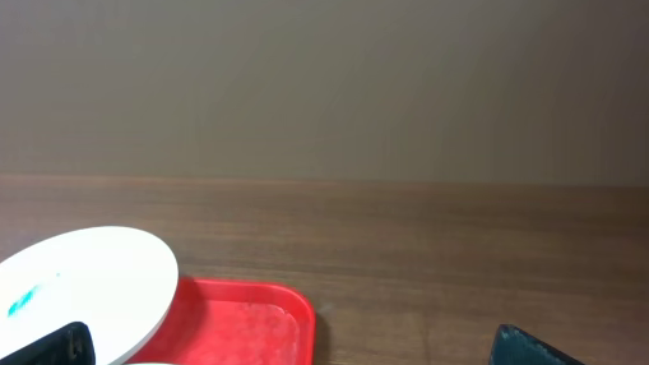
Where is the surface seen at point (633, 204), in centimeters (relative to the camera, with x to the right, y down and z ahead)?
(39.3, 2.9, 55.7)

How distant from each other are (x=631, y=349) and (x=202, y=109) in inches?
21.30

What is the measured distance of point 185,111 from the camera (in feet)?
1.938

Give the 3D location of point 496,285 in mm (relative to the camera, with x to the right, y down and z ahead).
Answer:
(165, 99, 410)

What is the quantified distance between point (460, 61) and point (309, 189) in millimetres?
262

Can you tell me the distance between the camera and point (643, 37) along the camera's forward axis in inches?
20.68

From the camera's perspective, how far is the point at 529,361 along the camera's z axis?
0.082m

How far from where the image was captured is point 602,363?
32.7 cm

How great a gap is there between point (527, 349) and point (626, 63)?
0.590 m

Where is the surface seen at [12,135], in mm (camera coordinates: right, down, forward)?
(-498, -75, 619)

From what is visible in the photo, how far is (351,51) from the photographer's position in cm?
54.6

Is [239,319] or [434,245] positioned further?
[434,245]

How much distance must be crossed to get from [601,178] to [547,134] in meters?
0.106

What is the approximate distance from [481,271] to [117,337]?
0.346 metres

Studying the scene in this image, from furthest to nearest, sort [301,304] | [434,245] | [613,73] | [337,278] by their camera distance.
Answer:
[613,73], [434,245], [337,278], [301,304]

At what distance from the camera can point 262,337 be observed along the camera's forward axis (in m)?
0.339

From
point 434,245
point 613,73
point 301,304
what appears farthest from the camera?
point 613,73

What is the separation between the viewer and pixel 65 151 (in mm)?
626

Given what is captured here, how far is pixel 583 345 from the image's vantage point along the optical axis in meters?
0.342

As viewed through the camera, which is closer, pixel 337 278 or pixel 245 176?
pixel 337 278

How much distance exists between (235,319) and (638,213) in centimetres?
50.4

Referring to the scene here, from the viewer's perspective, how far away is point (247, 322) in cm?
35.4

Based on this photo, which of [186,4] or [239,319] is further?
[186,4]
